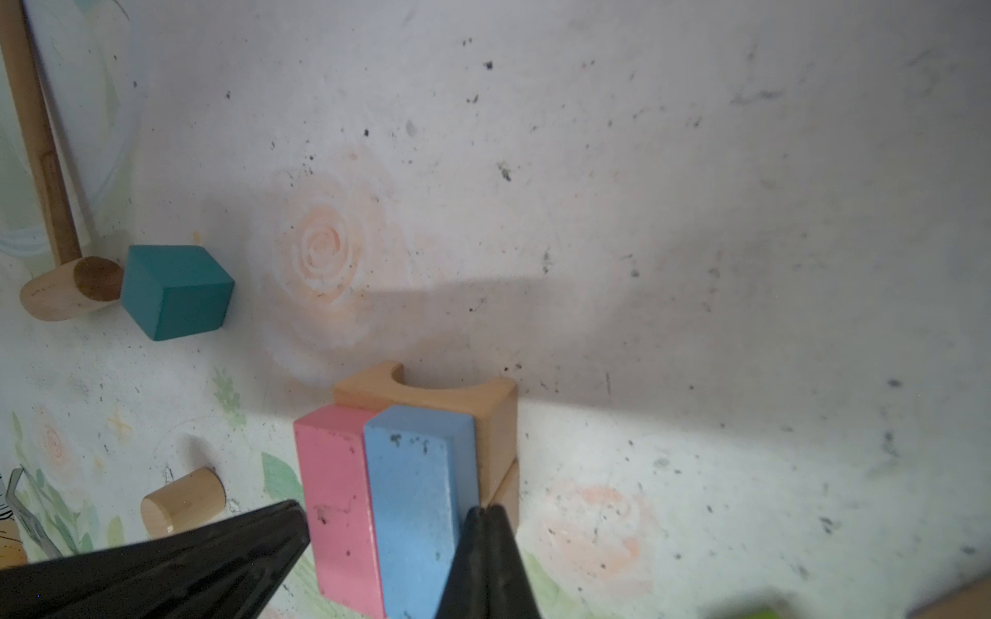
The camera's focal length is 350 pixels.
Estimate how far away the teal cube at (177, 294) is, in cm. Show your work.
Real size ≈ 4.1 cm
Edges: (177, 337), (178, 246)
Apparent size = √((178 - 177)² + (337 - 246)²) = 91 px
Distance from the camera = focal length · real size / apparent size = 350 · 4.1 / 91 = 15.8 cm
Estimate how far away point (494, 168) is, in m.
0.115
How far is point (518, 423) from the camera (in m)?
0.129
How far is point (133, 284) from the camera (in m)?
0.158
